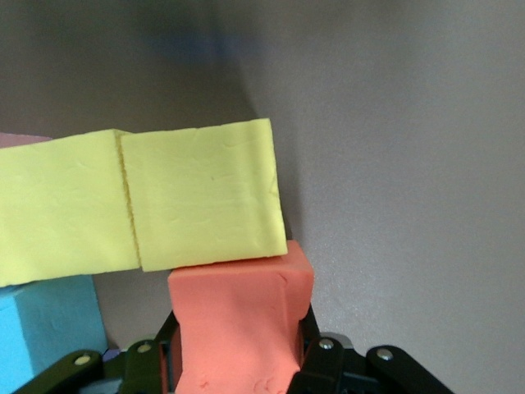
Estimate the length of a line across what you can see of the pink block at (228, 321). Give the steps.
Actual span ~ 5.3 cm
Edges: (180, 325), (304, 316)
Span in the image = sqrt((304 - 180)**2 + (325 - 316)**2) = 124 px
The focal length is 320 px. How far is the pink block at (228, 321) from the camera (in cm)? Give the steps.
Distance from the camera = focal length * actual span / span in the image = 320 * 5.3 / 124 = 13.7 cm
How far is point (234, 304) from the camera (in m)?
0.13
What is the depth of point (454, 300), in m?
0.20
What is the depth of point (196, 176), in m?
0.13
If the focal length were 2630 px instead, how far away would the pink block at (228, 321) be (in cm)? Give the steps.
Distance from the camera = focal length * actual span / span in the image = 2630 * 5.3 / 124 = 112.4 cm
